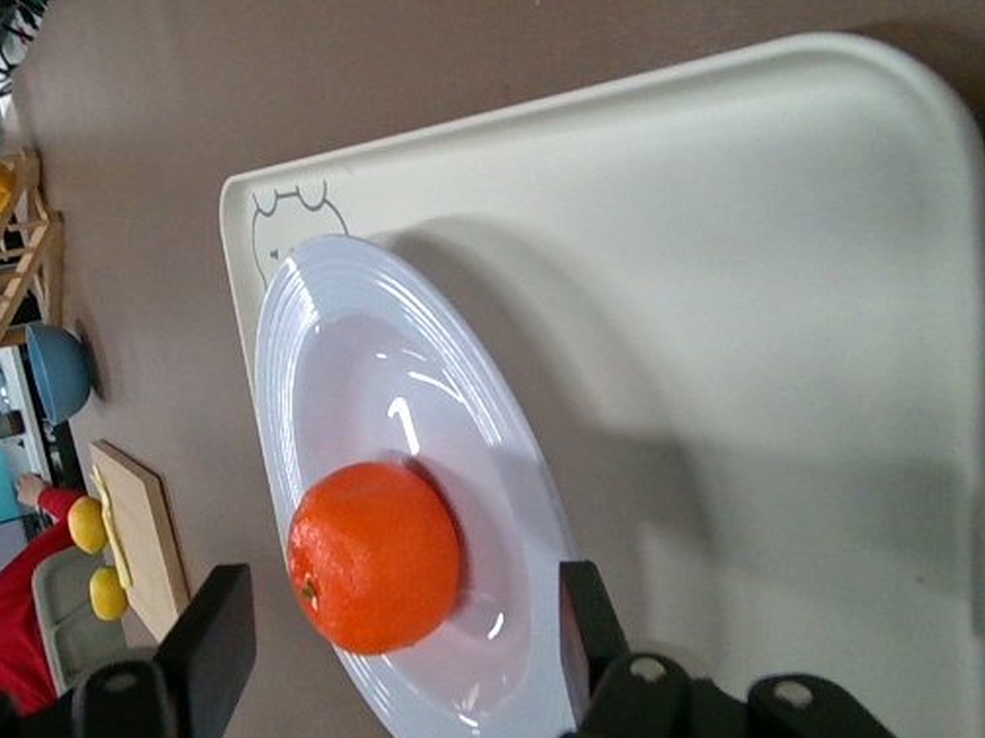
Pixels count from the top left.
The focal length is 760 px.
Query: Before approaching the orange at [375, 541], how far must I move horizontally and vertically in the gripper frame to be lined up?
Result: left: 1.8 cm; down: 3.8 cm
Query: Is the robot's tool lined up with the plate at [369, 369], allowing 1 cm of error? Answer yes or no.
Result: no
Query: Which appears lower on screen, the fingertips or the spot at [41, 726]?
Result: the spot at [41, 726]
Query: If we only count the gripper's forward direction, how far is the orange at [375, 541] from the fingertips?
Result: approx. 11.5 cm
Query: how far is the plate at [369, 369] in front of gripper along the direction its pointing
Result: approx. 18.5 cm
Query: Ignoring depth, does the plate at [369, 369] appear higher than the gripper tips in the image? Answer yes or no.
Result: yes
